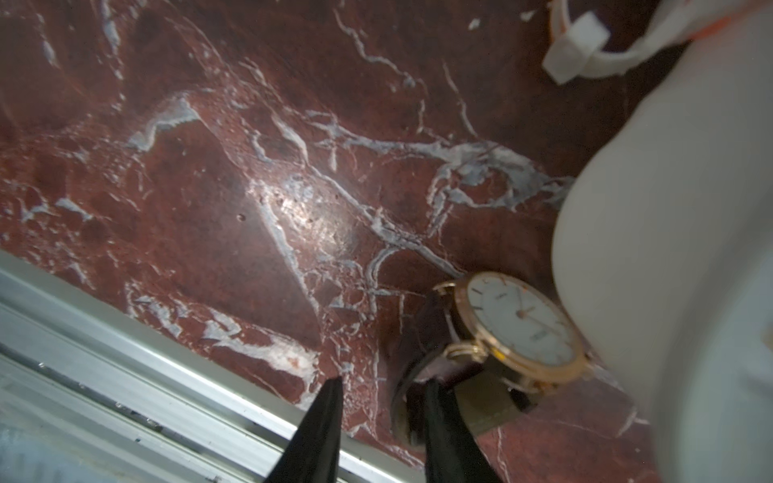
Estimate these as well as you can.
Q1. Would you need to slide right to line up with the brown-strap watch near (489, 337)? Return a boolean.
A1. True

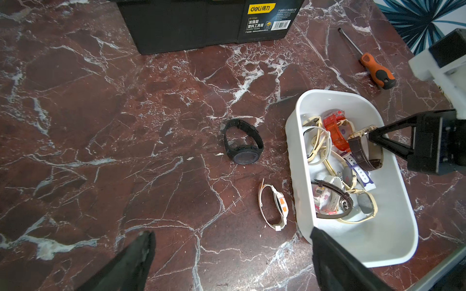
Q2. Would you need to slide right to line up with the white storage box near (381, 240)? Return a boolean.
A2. True

